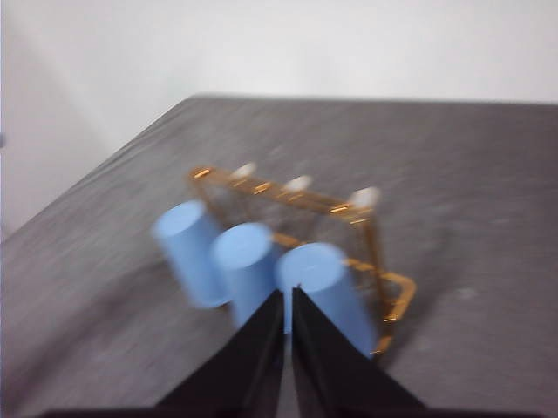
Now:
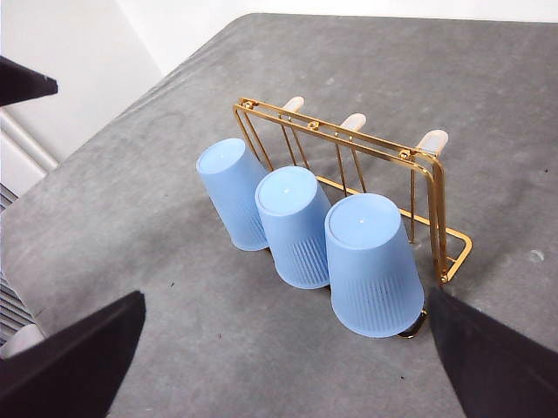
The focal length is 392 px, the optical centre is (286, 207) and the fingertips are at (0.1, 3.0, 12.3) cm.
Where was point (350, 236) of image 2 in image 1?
[302, 279]
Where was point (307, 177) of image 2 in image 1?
[260, 231]
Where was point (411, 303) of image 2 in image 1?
[362, 344]
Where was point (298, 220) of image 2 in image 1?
[256, 270]
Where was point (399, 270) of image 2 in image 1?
[349, 311]
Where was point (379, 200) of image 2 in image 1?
[326, 248]
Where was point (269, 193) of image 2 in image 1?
[227, 248]
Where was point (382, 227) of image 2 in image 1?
[330, 270]
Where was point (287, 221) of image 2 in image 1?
[245, 271]
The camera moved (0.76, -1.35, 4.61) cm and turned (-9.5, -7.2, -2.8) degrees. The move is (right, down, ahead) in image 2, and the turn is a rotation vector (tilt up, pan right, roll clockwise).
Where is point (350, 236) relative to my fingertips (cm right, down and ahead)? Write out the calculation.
Match in image 1: (302, 279)
Lens distortion: small
With the camera's turn undone = (302, 279) rotated by (9.5, 7.2, 2.8) degrees = (349, 216)
Disparity in y = 216 - 236 = -20 px
Pixels from centre = 216 - 207 = 9 px
Depth = (focal length * move down - pixels from centre * move ahead) / disparity = (392 * (-1.35) - 9 * 4.61) / (-20) = (-529.2 - 41.49) / (-20) = -570.69 / (-20) = 28.5 cm
Right of the camera = (x - centre x) * depth / focal length = (350 - 286) * 28.5 / 392 = 4.7 cm
Down from the camera = (y - centre y) * depth / focal length = (236 - 207) * 28.5 / 392 = 2.1 cm
Offset = (right, down, depth) - fingertips = (4.7, 2.1, 28.5) - (0.1, 3.0, 12.3) = (4.6, -0.9, 16.2) cm
Would the fingertips close on that exact spot? no
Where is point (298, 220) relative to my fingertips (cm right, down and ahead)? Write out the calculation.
Match in image 1: (256, 270)
Lens distortion: small
With the camera's turn undone = (256, 270) rotated by (9.5, 7.2, 2.8) degrees = (304, 204)
Disparity in y = 204 - 220 = -16 px
Pixels from centre = 204 - 207 = -3 px
Depth = (focal length * move down - pixels from centre * move ahead) / disparity = (392 * (-1.35) - (-3) * 4.61) / (-16) = (-529.2 - (-13.83)) / (-16) = -515.37 / (-16) = 32.2 cm
Right of the camera = (x - centre x) * depth / focal length = (298 - 286) * 32.2 / 392 = 1.0 cm
Down from the camera = (y - centre y) * depth / focal length = (220 - 207) * 32.2 / 392 = 1.1 cm
Offset = (right, down, depth) - fingertips = (1.0, 1.1, 32.2) - (0.1, 3.0, 12.3) = (0.9, -1.9, 19.9) cm
Would the fingertips close on that exact spot? no
